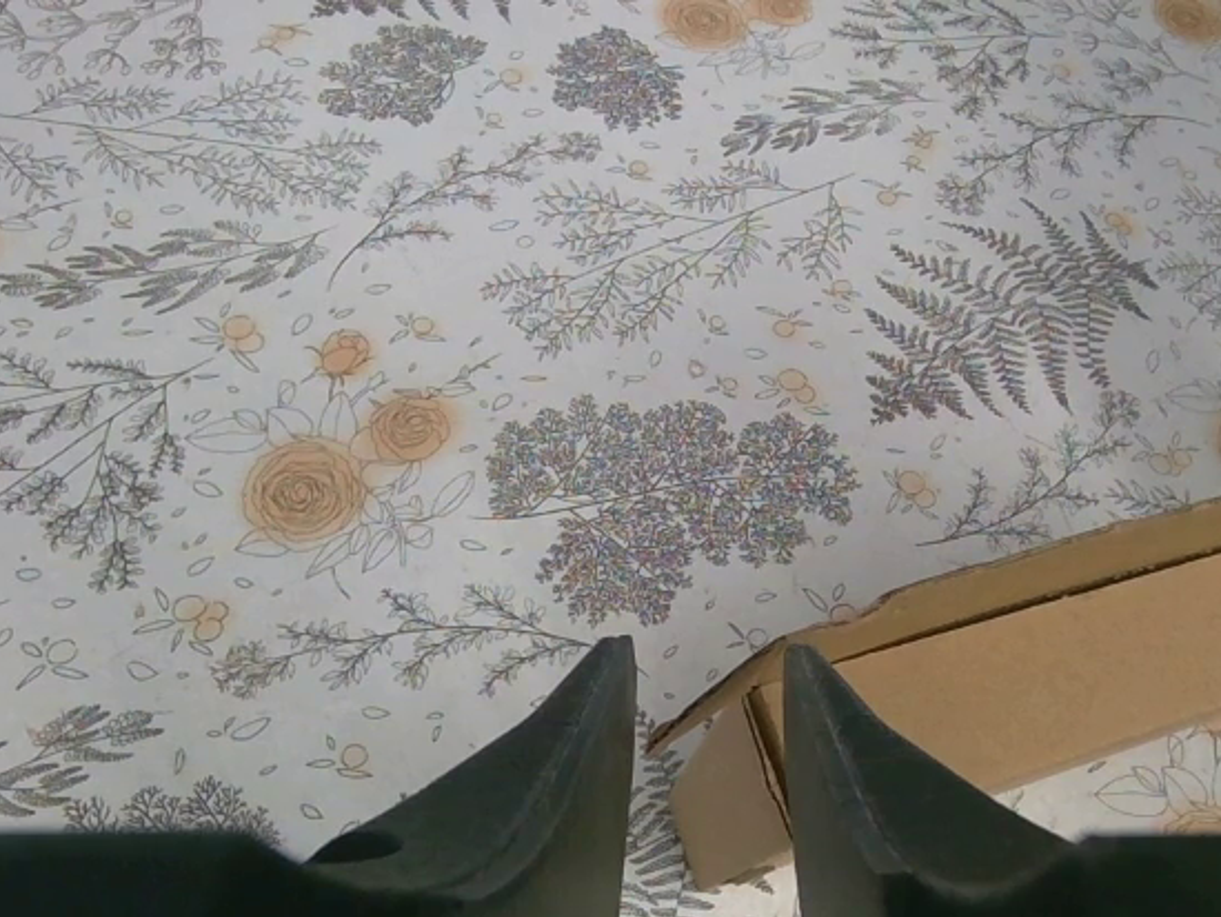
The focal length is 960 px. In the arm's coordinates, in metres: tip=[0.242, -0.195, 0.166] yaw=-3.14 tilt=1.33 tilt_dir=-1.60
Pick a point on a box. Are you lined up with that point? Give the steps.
Box: pixel (1046, 656)
Where the gripper would land if lowered vertically: (646, 832)
Gap right in the image ~ 0.068 m
Gap up in the image ~ 0.013 m
Image right, in the arm's axes = (cos(yaw), sin(yaw)) = (cos(-3.14), sin(-3.14)) = (-1.000, -0.002)
Image up, in the arm's axes = (-sin(yaw), cos(yaw)) = (0.002, -1.000)
Move = gap right * image right + gap up * image up = 0.068 * (-1.000, -0.002) + 0.013 * (0.002, -1.000) = (-0.068, -0.013) m
New position = tip + move = (0.242, -0.195) + (-0.068, -0.013) = (0.174, -0.208) m
Length of the move = sqrt((-0.068)**2 + (-0.013)**2) = 0.069 m
Lined up (within 0.02 m)? 0.069 >= 0.02, so no
